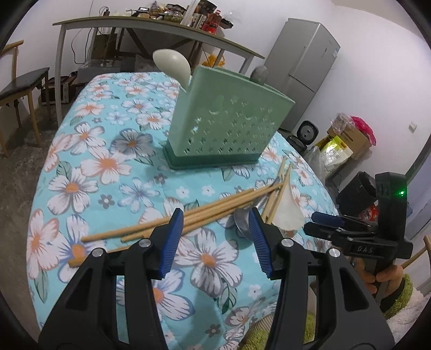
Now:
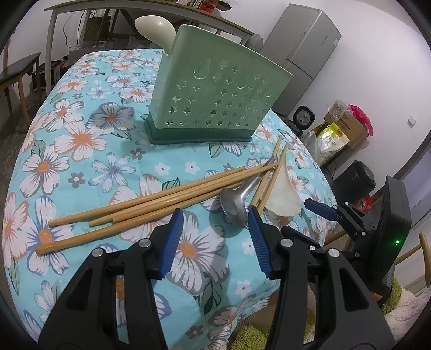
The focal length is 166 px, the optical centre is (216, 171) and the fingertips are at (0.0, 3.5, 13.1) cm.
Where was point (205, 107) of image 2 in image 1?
[218, 136]
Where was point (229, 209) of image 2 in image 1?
[241, 226]
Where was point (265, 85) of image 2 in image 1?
[270, 114]
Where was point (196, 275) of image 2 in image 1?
[215, 281]
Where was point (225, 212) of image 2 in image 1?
[239, 228]
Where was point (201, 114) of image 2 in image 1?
[215, 143]
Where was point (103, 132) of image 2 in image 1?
[127, 158]
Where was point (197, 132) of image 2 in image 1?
[211, 158]
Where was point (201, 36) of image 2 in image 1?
[214, 76]
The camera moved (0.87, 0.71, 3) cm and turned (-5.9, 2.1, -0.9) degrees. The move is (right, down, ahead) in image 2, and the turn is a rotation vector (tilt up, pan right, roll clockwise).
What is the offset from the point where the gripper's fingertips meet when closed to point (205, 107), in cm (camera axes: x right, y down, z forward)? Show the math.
In image 1: (218, 136)
Lens distortion: too large to triangulate
Estimated depth ≈ 18.8 cm
Right of the camera ≈ -1.3 cm
Down from the camera ≈ -7.7 cm
Offset = (right, down, depth) − fingertips = (-1.3, -7.7, 18.8) − (0.0, 3.5, 13.1) = (-1.3, -11.2, 5.7) cm
If I closed now, would that point be between the fingertips? no
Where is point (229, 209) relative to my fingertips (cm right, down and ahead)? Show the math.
In image 1: (241, 226)
Lens distortion: small
Without the rotation = (241, 226) rotated by (5.9, -2.1, 0.9) degrees = (233, 208)
Parallax in x = 233 − 229 = 4 px, too small to triangulate
Estimated depth ≈ 15.1 cm
Right of the camera = (x − centre x) × depth ÷ focal length = (229 − 216) × 15.1 ÷ 166 = 1.2 cm
Down from the camera = (y − centre y) × depth ÷ focal length = (209 − 171) × 15.1 ÷ 166 = 3.5 cm
Offset = (right, down, depth) − fingertips = (1.2, 3.5, 15.1) − (0.0, 3.5, 13.1) = (1.2, 0.0, 2.0) cm
If I closed now, would that point be between the fingertips? no
